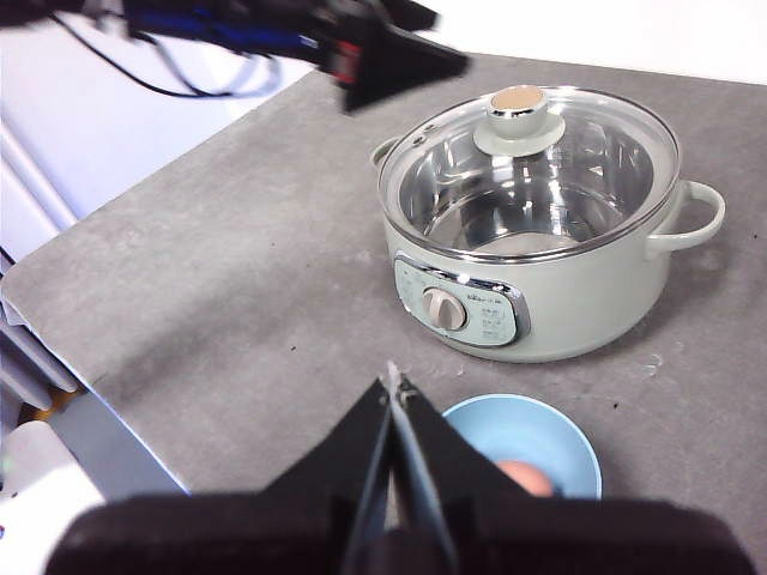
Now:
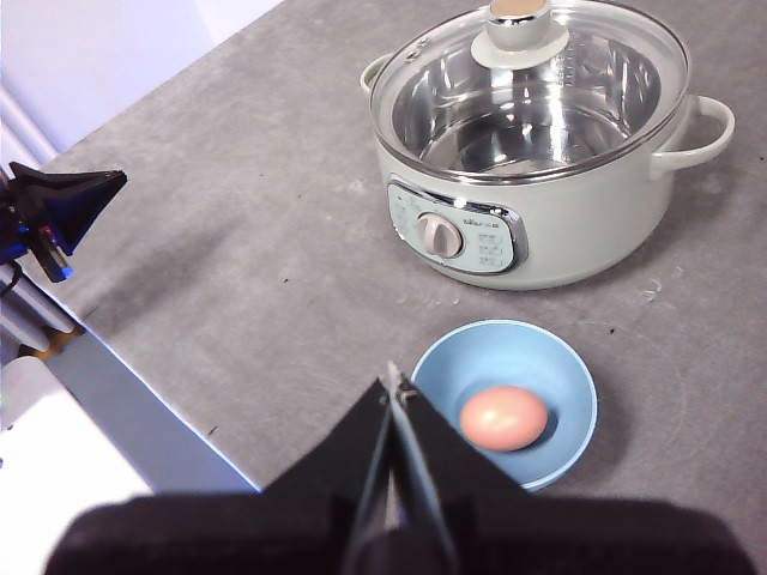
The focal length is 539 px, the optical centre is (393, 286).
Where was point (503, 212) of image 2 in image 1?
[505, 289]
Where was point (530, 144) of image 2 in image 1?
[530, 219]
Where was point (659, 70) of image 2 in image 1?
[652, 155]
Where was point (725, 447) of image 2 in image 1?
[731, 527]
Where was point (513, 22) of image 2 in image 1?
[512, 114]
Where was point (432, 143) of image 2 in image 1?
[436, 219]
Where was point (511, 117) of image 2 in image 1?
[512, 195]
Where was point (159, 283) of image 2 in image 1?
[169, 349]
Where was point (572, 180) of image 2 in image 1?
[571, 260]
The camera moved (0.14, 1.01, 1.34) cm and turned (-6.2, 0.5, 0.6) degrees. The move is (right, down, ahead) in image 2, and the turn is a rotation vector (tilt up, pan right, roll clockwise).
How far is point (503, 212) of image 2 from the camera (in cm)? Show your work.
In image 1: (505, 289)
Lens distortion: small
Without the rotation = (505, 289) rotated by (6.2, -0.5, -0.6) degrees = (500, 229)
Shift in y = 229 - 212 = 17 px
Pixels from centre = 229 - 286 = -57 px
Depth = (focal length × move down - pixels from centre × move ahead) / shift = (539 × 1.01 - (-57) × 1.34) / 17 = (544.39 - (-76.38)) / 17 = 620.77 / 17 = 36.5 cm
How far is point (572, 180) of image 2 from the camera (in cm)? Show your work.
In image 1: (571, 260)
Lens distortion: small
Without the rotation = (571, 260) rotated by (6.2, -0.5, -0.6) degrees = (567, 199)
Shift in y = 199 - 180 = 19 px
Pixels from centre = 199 - 286 = -87 px
Depth = (focal length × move down - pixels from centre × move ahead) / shift = (539 × 1.01 - (-87) × 1.34) / 19 = (544.39 - (-116.58)) / 19 = 660.97 / 19 = 34.8 cm
